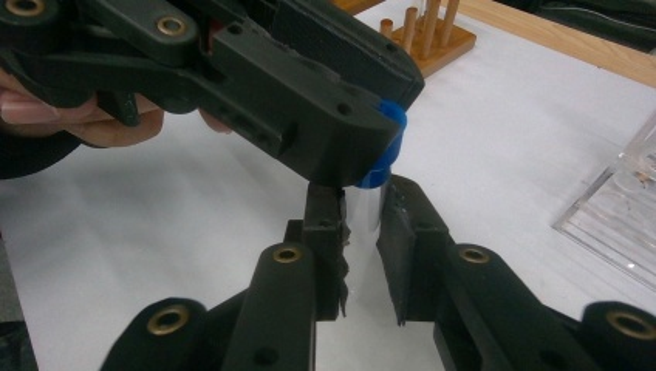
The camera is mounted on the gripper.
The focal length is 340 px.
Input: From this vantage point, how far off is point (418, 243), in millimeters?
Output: 73
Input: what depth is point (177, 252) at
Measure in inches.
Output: 9.1
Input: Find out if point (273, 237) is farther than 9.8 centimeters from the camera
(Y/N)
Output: Y.
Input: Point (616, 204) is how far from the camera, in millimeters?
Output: 223
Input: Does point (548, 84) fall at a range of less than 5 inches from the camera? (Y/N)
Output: N.
